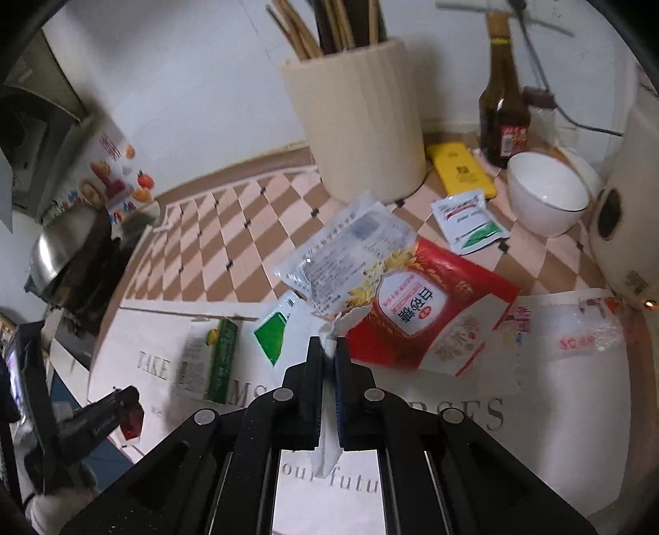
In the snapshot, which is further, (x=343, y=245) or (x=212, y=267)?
(x=212, y=267)

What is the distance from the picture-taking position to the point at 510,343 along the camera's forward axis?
7.29 inches

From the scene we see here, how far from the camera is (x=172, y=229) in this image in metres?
0.501

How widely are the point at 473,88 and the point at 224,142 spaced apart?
1.572 ft

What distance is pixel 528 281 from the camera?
0.683 feet

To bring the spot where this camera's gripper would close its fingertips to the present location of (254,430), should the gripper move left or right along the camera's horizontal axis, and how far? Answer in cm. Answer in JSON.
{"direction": "left", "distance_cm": 2.1}

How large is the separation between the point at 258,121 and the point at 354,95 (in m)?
0.269

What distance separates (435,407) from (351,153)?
0.280 m

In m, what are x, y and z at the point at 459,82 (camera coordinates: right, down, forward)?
(0.212, -0.317, 0.279)

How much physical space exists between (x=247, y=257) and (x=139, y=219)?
54.7cm

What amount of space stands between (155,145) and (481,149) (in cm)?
66.5

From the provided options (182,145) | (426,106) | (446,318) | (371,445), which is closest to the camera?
(371,445)

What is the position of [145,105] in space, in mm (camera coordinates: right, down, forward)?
(-380, -353, 323)

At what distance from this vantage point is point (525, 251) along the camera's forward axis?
22.5cm

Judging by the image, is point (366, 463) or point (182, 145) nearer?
point (366, 463)

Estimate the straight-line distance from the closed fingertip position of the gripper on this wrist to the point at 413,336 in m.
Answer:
0.124

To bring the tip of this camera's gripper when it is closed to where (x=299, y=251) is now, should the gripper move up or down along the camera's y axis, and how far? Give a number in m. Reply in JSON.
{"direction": "up", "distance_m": 0.068}

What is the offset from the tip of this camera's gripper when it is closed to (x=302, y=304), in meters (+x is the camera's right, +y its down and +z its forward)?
(-0.031, -0.005, 0.151)

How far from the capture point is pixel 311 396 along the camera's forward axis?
0.075 meters

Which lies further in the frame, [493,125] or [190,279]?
[190,279]

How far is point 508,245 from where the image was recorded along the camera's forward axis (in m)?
0.237

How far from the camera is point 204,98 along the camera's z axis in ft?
1.111

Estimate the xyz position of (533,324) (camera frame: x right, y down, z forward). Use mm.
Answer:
(199, 47, 184)

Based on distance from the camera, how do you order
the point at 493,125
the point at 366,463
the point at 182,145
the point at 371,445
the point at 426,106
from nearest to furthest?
the point at 371,445 < the point at 366,463 < the point at 493,125 < the point at 426,106 < the point at 182,145

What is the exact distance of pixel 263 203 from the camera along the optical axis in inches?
16.44

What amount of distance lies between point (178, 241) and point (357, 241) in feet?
1.263

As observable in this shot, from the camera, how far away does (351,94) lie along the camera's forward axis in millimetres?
202
